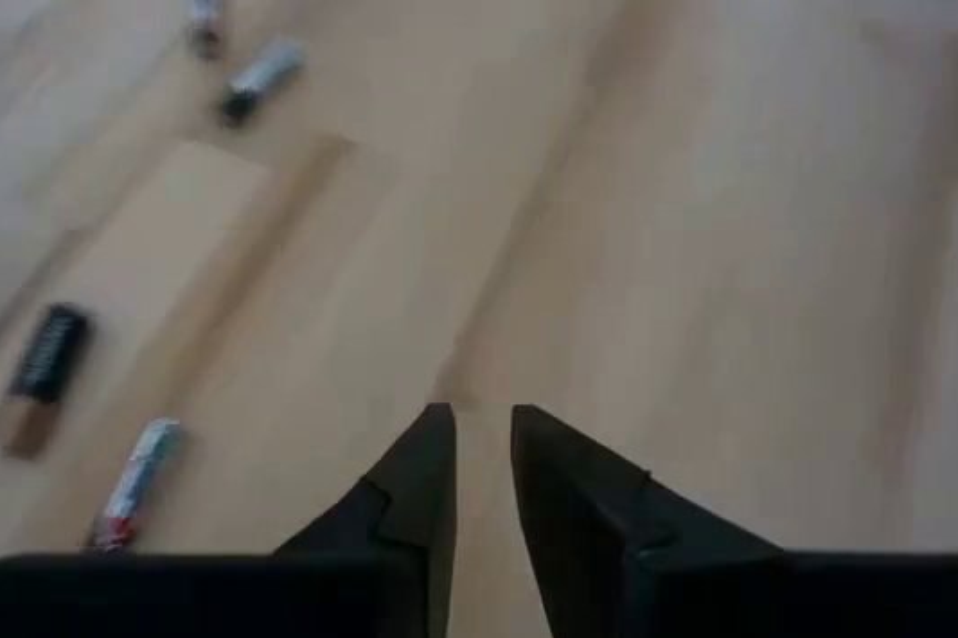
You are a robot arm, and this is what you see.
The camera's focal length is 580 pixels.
Operator: How long is it, the dark-and-copper battery?
Robot: approx. 4.7 cm
